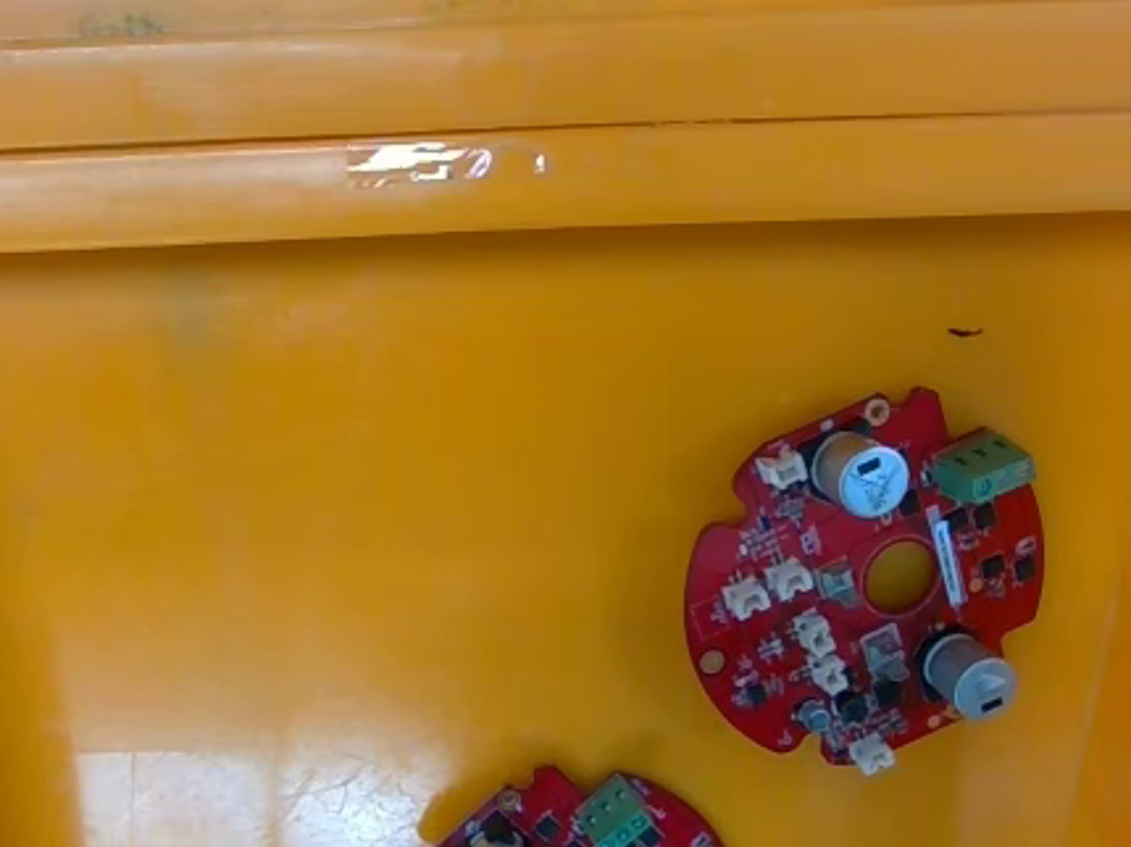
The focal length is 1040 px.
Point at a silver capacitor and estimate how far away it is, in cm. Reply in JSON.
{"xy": [974, 682], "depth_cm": 24.0}
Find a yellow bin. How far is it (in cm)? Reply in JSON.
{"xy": [172, 543], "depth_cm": 25.5}
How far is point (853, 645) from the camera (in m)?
0.250
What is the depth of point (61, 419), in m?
0.244
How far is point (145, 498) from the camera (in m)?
0.250
